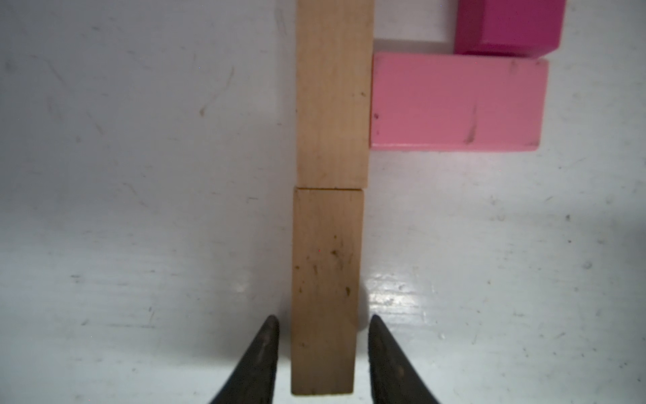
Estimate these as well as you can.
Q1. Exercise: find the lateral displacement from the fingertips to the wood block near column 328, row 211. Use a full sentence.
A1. I need to move sideways to line up with the wood block near column 328, row 211, and the move is 0.2 centimetres to the right.

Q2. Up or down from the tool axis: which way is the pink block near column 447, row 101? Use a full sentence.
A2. To aim directly at the pink block near column 447, row 101, the end effector must shift, in its own frame, up.

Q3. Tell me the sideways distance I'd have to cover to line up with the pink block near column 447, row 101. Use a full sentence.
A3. The side-to-side move that centers the gripper on the pink block near column 447, row 101 is 4.2 centimetres to the right.

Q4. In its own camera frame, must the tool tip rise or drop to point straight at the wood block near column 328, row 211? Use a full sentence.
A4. To aim directly at the wood block near column 328, row 211, the end effector must shift, in its own camera frame, up.

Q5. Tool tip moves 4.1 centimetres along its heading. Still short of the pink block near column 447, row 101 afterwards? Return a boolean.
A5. False

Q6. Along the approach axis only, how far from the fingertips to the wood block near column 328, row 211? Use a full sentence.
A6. Moving straight along its axis, the tool tip reaches the level of the wood block near column 328, row 211 after 0.6 centimetres.

